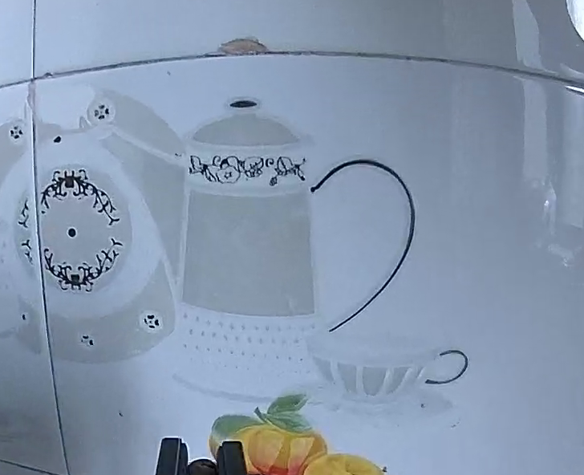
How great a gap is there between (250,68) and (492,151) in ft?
0.391

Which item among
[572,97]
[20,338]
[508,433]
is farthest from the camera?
[20,338]

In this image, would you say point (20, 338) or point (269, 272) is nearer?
point (269, 272)

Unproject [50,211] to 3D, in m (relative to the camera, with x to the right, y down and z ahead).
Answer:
(-0.130, -0.018, 0.246)

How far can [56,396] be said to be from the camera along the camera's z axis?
0.859 ft

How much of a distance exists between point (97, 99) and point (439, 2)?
0.177m

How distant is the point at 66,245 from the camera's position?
0.247m

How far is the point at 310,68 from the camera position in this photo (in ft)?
0.730

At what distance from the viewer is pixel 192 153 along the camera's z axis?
0.234m

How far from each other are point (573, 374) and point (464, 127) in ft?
0.451

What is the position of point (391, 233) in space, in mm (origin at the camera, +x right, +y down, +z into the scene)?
(47, -3, 229)

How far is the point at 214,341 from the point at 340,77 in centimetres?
14.5

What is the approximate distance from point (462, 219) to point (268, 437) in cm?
15.1

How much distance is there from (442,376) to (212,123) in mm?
167

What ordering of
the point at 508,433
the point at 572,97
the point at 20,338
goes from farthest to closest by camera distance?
1. the point at 20,338
2. the point at 508,433
3. the point at 572,97

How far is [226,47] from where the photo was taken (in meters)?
0.225

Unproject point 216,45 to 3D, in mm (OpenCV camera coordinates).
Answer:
(-33, -94, 225)

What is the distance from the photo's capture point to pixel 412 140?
0.222 metres

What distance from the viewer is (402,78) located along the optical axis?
219 millimetres

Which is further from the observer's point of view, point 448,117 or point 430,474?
point 430,474

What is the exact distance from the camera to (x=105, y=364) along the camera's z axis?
0.255 meters

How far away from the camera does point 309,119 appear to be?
0.226 m

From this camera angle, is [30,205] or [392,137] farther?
[30,205]
